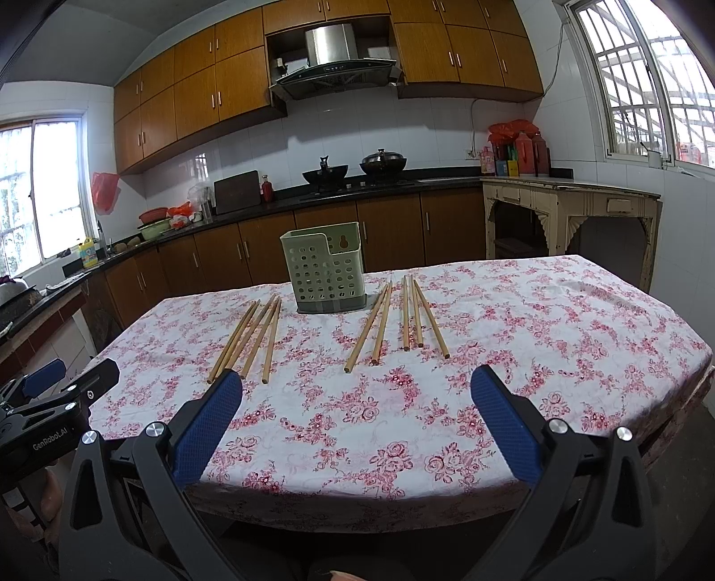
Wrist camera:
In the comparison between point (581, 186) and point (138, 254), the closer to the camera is point (581, 186).
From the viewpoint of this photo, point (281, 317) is 0.49 m away.
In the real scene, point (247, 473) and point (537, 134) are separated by 2.41 m, point to point.
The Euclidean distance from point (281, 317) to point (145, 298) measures 1.67 m.
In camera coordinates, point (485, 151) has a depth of 1.80 m.
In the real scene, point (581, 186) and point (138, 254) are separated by 2.46 m, point to point.
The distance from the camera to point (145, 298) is 1.50 m.
